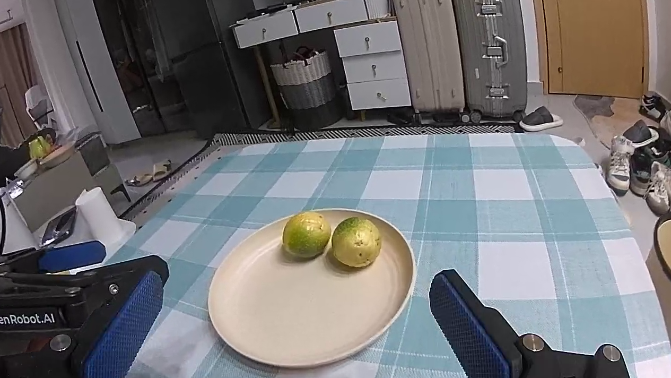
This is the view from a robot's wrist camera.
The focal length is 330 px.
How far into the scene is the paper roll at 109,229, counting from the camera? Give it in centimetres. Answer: Approximately 64.2 centimetres.
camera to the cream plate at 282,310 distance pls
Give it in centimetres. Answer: Estimated at 28.9 centimetres.
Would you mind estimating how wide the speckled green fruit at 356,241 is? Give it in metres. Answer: I'd estimate 0.046 metres.
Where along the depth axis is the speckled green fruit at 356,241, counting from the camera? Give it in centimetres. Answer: Approximately 29.0 centimetres.
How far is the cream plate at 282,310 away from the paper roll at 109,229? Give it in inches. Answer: It comes to 21.3 inches.
